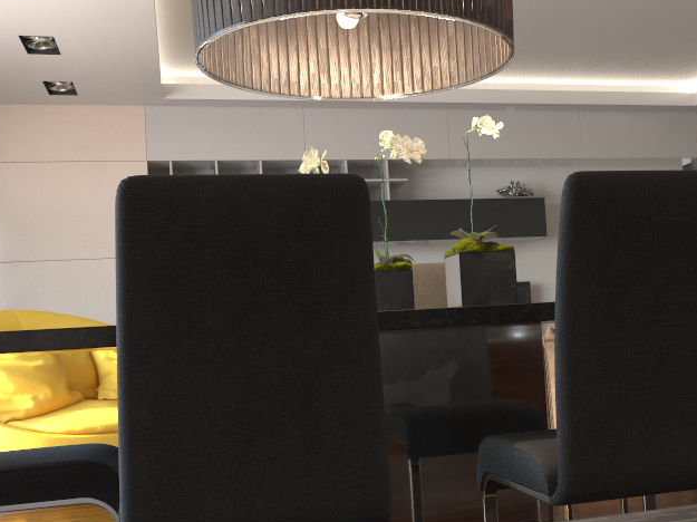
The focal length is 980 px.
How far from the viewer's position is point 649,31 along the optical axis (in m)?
6.54

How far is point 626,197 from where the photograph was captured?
1612 mm

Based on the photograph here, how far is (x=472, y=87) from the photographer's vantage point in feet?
25.5

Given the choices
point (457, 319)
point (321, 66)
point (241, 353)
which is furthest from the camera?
point (321, 66)

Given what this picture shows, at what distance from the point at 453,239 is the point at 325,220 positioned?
6.28 meters

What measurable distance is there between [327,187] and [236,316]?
0.78ft

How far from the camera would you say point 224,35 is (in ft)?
7.55

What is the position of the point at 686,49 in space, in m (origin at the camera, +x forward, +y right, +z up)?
(6.98, 2.47, 1.56)

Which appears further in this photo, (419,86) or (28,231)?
(28,231)

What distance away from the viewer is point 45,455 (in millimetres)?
2318

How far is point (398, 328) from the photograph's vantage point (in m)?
1.99

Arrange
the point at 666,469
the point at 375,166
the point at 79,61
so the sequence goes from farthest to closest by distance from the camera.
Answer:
the point at 375,166, the point at 79,61, the point at 666,469

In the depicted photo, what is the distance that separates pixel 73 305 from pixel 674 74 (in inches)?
192

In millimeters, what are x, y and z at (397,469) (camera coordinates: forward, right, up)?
(2423, 120, -515)

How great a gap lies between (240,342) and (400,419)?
99cm

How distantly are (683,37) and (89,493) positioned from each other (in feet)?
18.8

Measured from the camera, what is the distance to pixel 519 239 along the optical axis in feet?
26.3

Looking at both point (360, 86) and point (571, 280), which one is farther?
point (360, 86)

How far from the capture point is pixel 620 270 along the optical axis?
5.34 ft

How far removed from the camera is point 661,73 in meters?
7.62

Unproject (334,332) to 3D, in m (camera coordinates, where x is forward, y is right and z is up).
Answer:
(1.56, -0.02, -0.11)

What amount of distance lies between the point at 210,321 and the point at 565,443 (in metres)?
0.62

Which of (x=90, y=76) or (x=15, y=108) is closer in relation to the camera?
(x=90, y=76)
